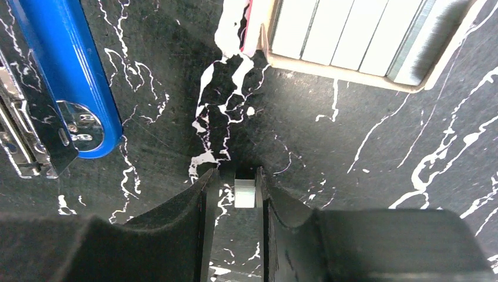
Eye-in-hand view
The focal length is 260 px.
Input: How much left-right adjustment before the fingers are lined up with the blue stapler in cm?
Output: It comes to 6.9cm to the left.
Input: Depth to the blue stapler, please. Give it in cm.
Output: The depth is 10.2cm.
